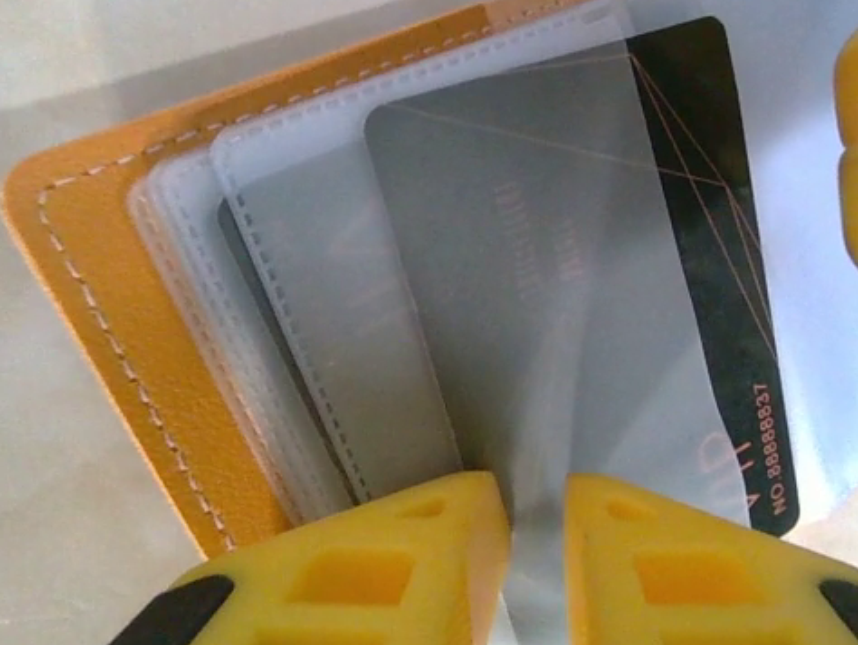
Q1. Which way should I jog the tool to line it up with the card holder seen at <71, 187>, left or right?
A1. left

